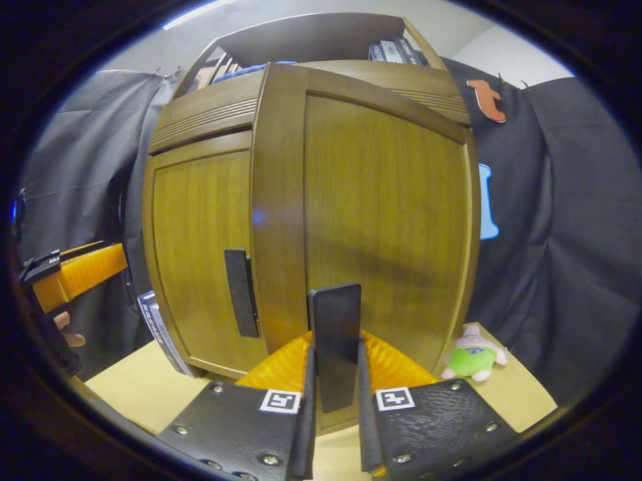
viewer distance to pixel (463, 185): 21.6 cm
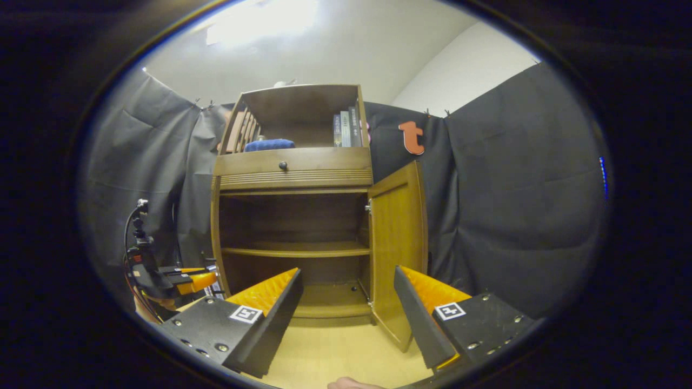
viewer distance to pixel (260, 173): 50.3 cm
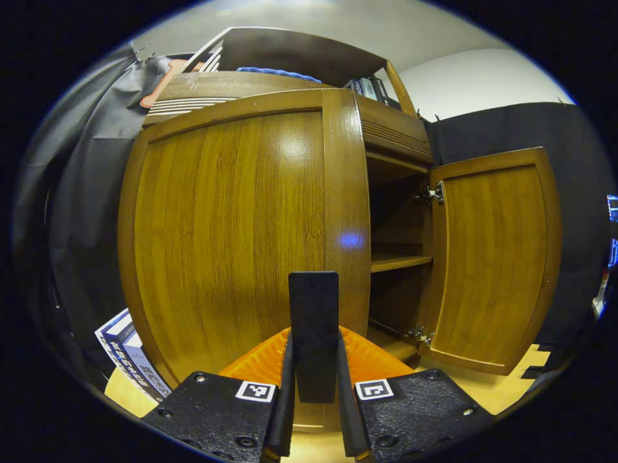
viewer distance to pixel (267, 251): 15.6 cm
